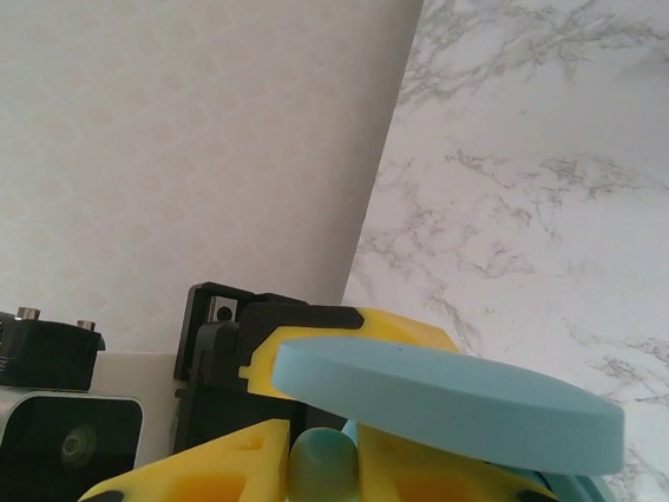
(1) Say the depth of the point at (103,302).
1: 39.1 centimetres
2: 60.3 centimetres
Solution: 2
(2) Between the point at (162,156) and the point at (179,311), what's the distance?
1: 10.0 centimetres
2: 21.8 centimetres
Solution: 2
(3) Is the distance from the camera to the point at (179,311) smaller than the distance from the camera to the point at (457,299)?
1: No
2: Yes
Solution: 1
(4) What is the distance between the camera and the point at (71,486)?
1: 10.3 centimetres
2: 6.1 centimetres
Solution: 1
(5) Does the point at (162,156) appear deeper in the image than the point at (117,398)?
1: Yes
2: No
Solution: 1
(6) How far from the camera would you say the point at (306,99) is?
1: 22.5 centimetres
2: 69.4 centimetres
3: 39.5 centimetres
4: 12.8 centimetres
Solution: 2
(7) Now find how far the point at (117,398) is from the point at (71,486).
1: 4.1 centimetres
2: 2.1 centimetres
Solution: 2
